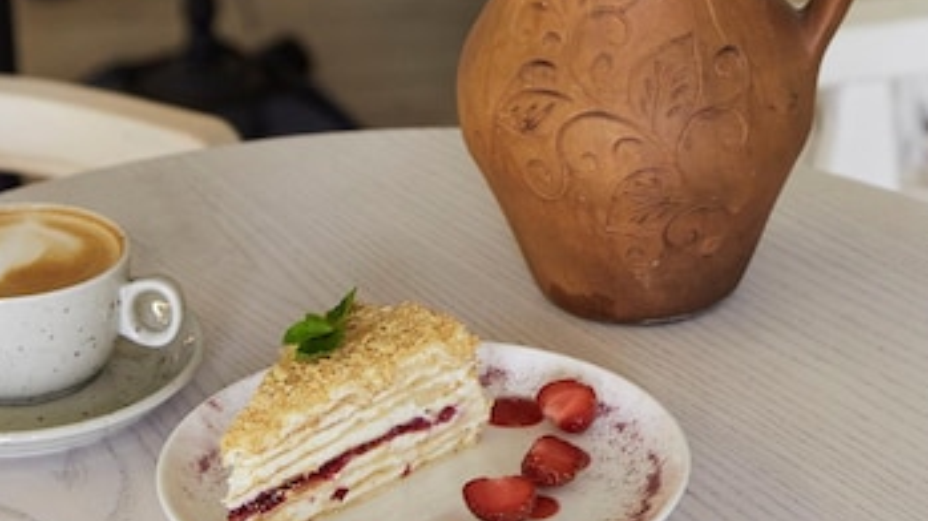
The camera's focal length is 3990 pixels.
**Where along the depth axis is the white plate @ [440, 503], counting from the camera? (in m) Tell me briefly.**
Around 1.63 m.

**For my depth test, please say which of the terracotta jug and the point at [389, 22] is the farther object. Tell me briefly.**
The point at [389, 22] is deeper.

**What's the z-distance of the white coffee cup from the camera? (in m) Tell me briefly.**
Its depth is about 1.68 m.

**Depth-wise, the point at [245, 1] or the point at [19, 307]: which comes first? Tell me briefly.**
Going with the point at [19, 307].

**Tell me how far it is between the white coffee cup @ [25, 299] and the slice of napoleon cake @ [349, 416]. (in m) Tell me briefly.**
Roughly 0.15 m.

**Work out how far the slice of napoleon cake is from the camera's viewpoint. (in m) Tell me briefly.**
Estimated at 1.62 m.

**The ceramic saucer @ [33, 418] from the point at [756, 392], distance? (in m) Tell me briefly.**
I'd say 0.31 m.

